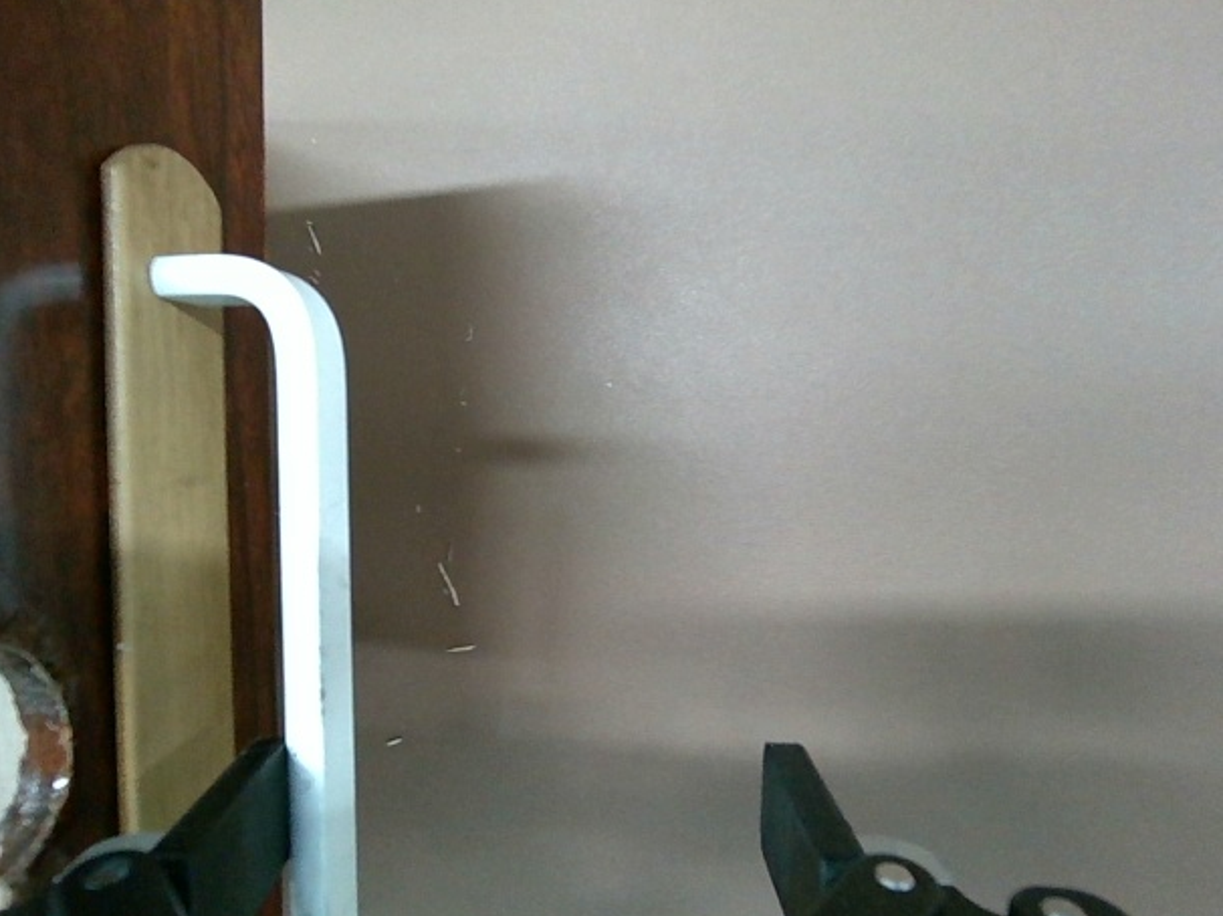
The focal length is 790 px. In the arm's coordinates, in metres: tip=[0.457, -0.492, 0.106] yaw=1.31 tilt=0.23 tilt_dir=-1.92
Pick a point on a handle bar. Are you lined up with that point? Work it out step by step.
Handle bar: at (317, 580)
Where the gripper would land: (630, 618)
Offset right in the picture ≈ -0.026 m
Offset up in the picture ≈ 0.046 m
Picture right, in the arm's axes = (cos(yaw), sin(yaw)) = (cos(1.31), sin(1.31)) = (0.258, 0.966)
Picture up, in the arm's axes = (-sin(yaw), cos(yaw)) = (-0.966, 0.258)
Move = offset right · picture right + offset up · picture up = -0.026 · (0.258, 0.966) + 0.046 · (-0.966, 0.258) = (-0.051, -0.013) m
New position = tip + move = (0.457, -0.492) + (-0.051, -0.013) = (0.406, -0.505) m
Distance to move = √((-0.051)² + (-0.013)²) = 0.053 m
Lined up (within 0.02 m)? 0.053 ≥ 0.02, so no
